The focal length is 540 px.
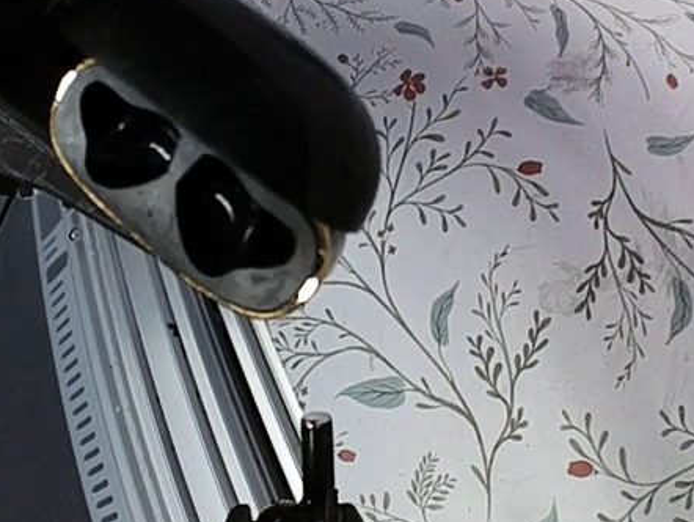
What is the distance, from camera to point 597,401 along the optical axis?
0.645ft

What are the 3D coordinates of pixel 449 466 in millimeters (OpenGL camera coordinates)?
(45, -87, -215)

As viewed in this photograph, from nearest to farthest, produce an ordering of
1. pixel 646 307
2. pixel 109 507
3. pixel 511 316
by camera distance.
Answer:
1. pixel 646 307
2. pixel 511 316
3. pixel 109 507

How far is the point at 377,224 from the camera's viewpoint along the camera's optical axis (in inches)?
10.34

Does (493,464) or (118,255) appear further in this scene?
(118,255)

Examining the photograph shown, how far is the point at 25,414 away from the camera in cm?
34.3

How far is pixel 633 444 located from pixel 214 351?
0.215 m

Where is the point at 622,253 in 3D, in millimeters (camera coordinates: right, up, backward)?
(117, 3, -207)

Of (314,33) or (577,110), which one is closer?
(577,110)

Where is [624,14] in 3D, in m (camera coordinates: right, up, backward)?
(0.145, 0.123, -0.232)

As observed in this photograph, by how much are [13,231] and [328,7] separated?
1.093 feet

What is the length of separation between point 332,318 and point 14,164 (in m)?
0.185

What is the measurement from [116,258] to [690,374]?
1.107ft

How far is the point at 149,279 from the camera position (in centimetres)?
32.0

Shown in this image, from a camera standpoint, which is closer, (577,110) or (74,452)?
(577,110)

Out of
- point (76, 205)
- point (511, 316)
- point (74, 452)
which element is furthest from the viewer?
point (74, 452)

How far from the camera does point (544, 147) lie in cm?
23.5

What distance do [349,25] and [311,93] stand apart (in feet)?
0.920

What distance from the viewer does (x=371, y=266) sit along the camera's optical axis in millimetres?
258

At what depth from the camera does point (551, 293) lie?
0.217 meters

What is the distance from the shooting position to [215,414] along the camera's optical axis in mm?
272

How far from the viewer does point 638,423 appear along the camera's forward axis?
18.7 centimetres

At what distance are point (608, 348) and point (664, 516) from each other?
2.89 inches
